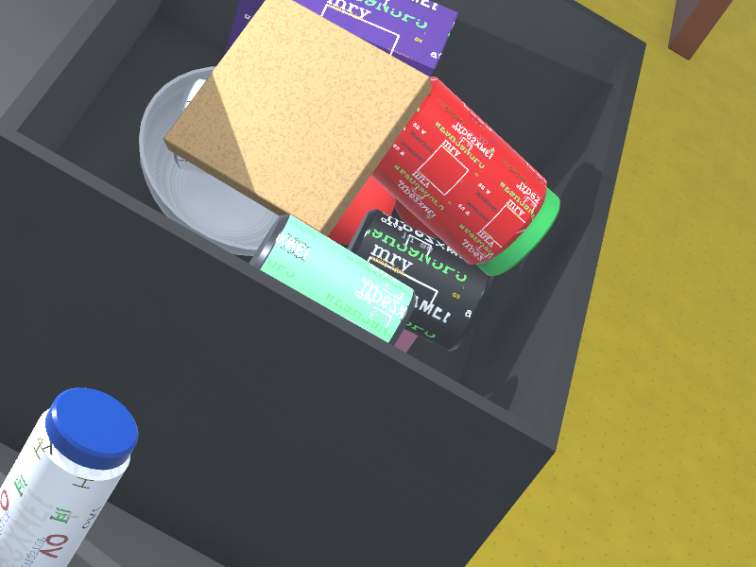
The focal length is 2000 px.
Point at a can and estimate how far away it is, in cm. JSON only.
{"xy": [428, 274], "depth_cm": 153.6}
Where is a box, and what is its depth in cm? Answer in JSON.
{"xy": [298, 113], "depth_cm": 141.7}
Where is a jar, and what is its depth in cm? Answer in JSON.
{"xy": [63, 477], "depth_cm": 120.0}
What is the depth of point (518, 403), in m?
1.370
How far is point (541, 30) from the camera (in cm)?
174.8
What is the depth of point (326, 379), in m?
1.259
